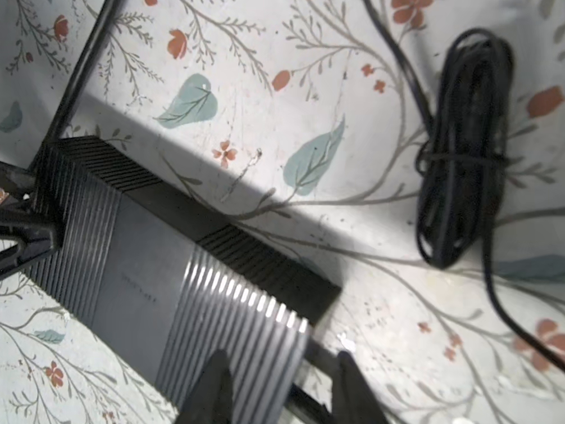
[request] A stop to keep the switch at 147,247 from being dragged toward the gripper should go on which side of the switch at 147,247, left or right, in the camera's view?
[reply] right
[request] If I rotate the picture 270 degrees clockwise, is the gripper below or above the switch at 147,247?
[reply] above
